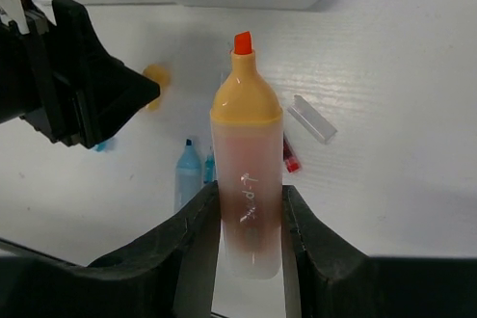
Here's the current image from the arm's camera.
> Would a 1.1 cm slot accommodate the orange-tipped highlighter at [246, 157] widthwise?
no
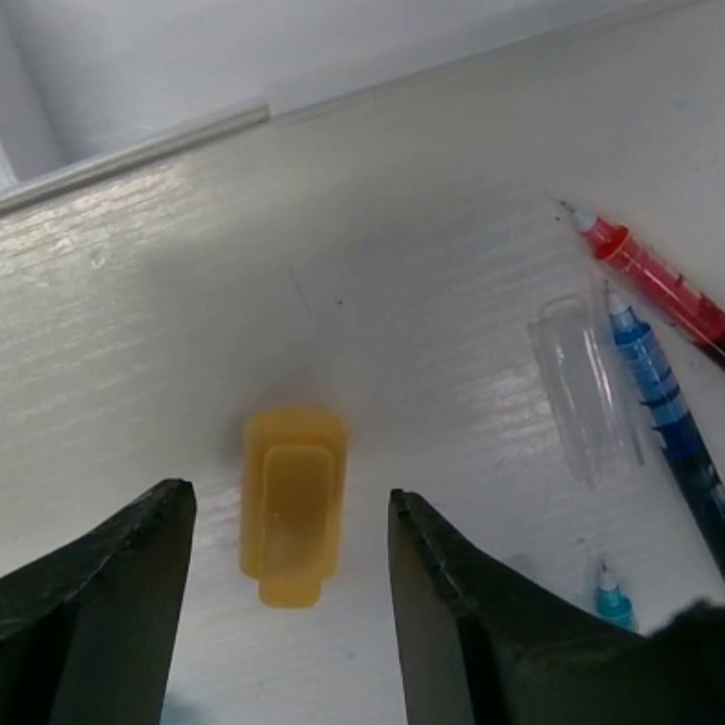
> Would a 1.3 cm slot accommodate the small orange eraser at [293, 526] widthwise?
no
